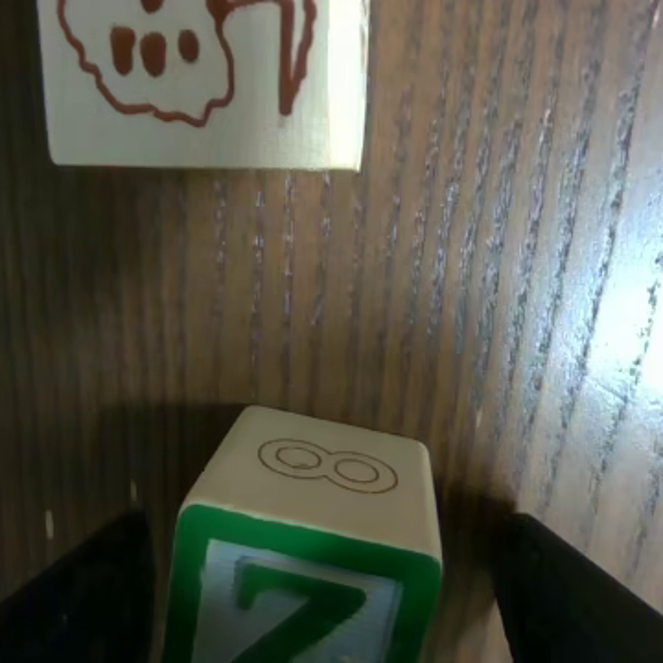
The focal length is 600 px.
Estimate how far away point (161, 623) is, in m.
0.107
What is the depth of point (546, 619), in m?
0.075
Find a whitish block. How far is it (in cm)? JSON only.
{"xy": [214, 83], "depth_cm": 5.6}
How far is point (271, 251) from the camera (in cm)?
8.9
